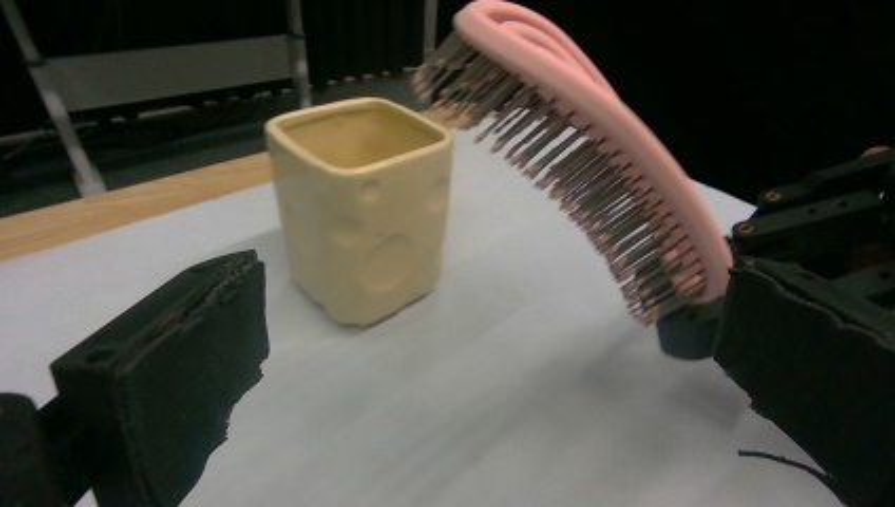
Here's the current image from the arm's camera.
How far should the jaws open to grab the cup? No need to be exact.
10 centimetres
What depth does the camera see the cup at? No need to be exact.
30 centimetres
